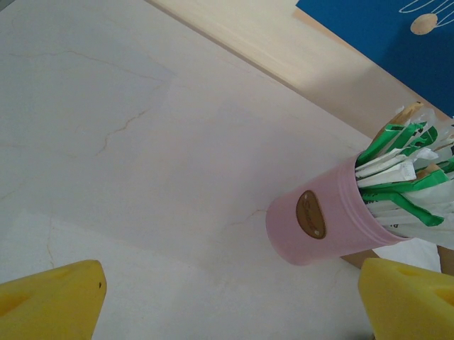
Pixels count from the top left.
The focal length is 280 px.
Camera distance of the small brown oval label located at <309, 216>? (in centimeters)
Answer:
About 32.3cm.
Say how far the tool tip is from the pink cup located at <345, 229>. (in centimeters)
Answer:
About 23.3cm.
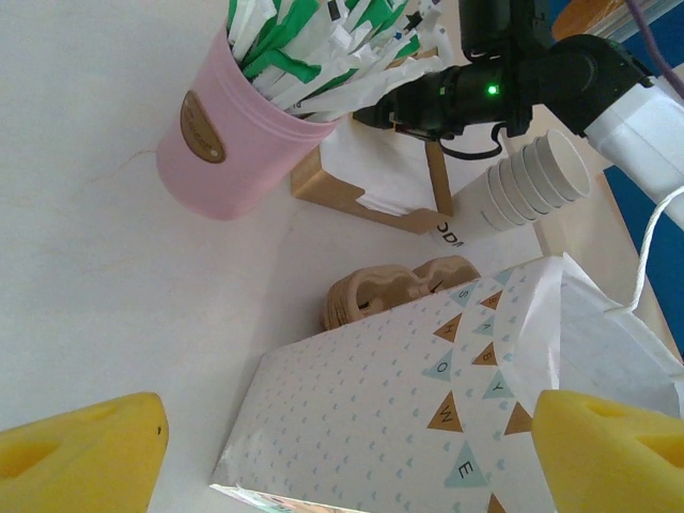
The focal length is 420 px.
Camera distance of the smooth pink cup located at <231, 144>? (in centimeters)
Answer:
About 30.3cm.
